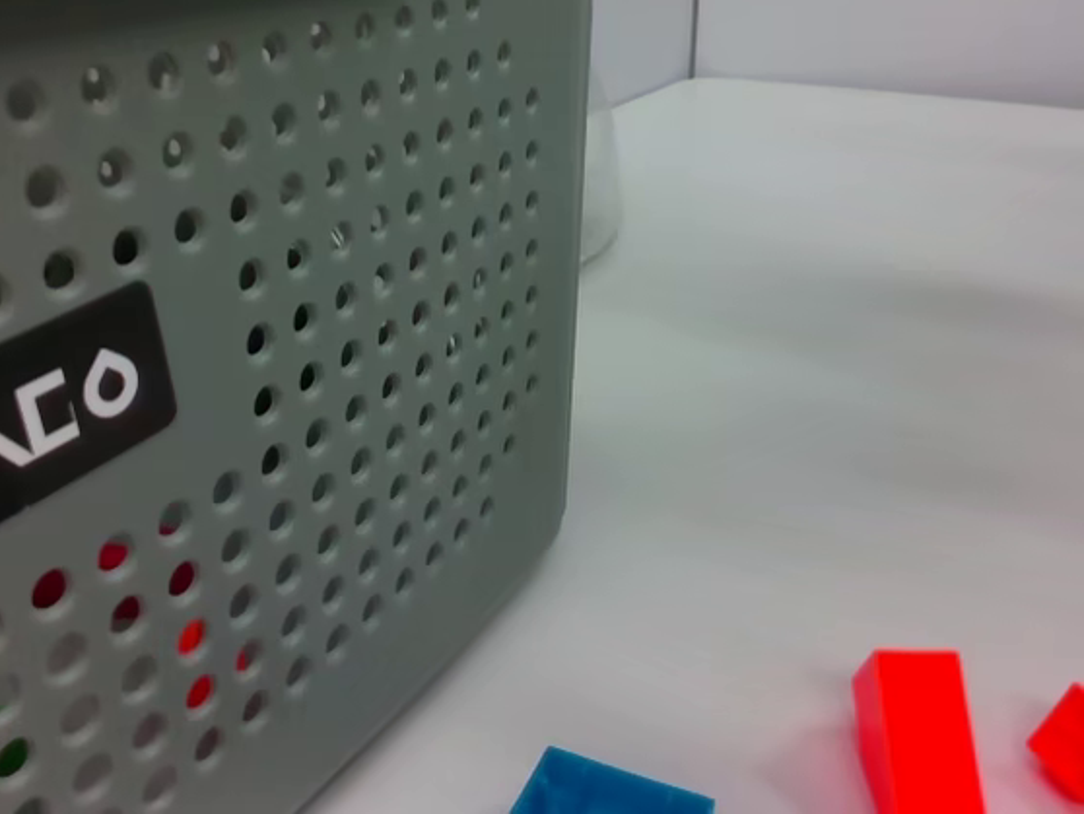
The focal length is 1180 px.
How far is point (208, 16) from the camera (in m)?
0.155
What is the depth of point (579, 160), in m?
0.254
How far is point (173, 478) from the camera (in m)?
0.168
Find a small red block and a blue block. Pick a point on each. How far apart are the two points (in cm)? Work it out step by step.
Small red block: at (917, 750), depth ~ 21.7 cm
Blue block: at (568, 783), depth ~ 21.8 cm
Difference in the image plane ~ 6.4 cm
Depth difference = 21.8 - 21.7 = 0.1 cm
Distance = sqrt(difference in the image plane**2 + depth difference**2) = sqrt(6.4**2 + 0.1**2) = 6.4 cm
